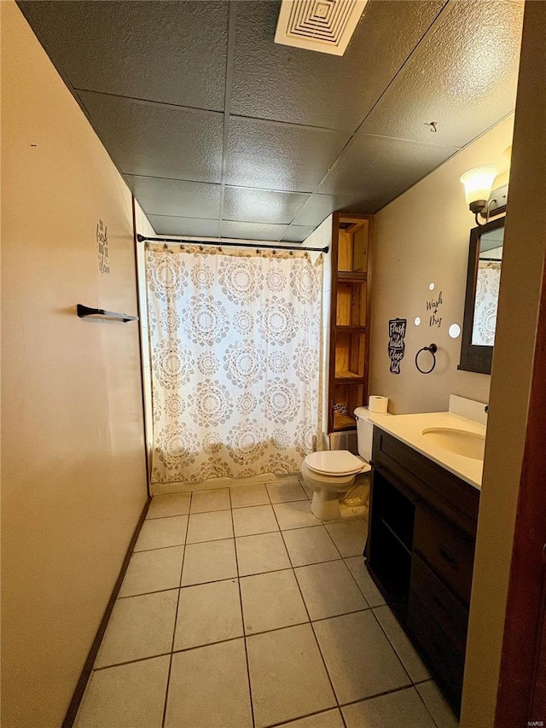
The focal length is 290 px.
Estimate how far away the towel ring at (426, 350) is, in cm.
177.6
